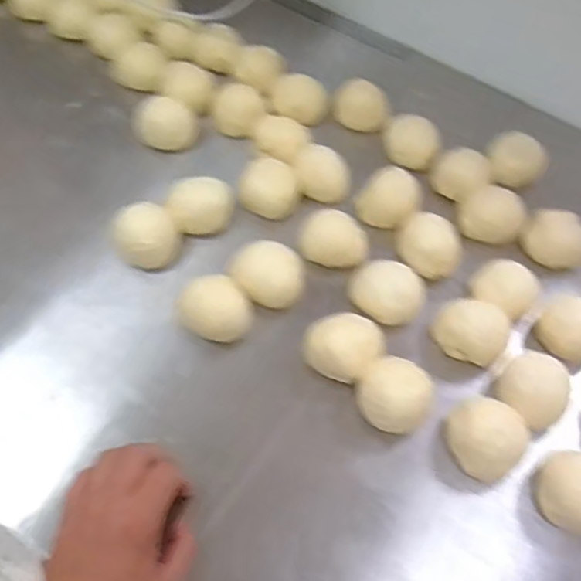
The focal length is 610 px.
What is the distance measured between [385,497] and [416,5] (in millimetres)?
643

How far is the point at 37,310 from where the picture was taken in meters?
0.52

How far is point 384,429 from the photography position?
0.48 metres

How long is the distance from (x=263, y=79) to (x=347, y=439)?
0.42 meters

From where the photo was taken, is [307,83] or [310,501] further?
[307,83]

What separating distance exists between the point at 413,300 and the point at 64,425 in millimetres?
306

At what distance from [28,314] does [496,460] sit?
0.40 meters

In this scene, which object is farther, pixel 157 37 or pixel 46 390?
pixel 157 37

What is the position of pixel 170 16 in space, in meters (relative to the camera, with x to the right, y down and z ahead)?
(-0.148, -0.337, 0.753)

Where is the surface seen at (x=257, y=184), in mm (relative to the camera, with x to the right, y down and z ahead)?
(-32, -105, 605)

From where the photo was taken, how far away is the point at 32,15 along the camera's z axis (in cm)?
75.5

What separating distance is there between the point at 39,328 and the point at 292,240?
0.810ft

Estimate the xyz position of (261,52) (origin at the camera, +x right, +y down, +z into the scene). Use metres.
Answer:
(-0.033, -0.272, 0.702)

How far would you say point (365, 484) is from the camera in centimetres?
47.6

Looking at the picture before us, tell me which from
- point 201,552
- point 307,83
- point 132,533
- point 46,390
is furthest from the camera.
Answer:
point 307,83

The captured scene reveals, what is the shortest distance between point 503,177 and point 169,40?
16.50 inches

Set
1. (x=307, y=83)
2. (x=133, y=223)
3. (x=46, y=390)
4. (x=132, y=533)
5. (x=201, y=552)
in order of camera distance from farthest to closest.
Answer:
(x=307, y=83) → (x=133, y=223) → (x=46, y=390) → (x=201, y=552) → (x=132, y=533)

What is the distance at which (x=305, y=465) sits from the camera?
0.47 metres

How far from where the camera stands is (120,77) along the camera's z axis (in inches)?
27.60

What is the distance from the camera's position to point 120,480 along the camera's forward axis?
0.41 metres

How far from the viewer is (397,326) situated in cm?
54.7

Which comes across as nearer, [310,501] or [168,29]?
[310,501]

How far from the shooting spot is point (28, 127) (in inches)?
26.22
